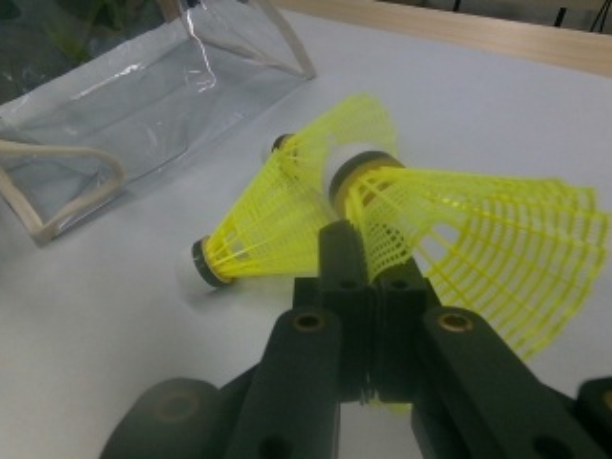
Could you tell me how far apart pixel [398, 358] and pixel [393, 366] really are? ~0.2 centimetres
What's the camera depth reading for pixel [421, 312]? ~7.6 centimetres
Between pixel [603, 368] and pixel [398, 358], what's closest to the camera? pixel [398, 358]
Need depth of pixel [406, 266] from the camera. ~8.5 centimetres
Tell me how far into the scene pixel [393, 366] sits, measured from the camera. ~7.7 centimetres
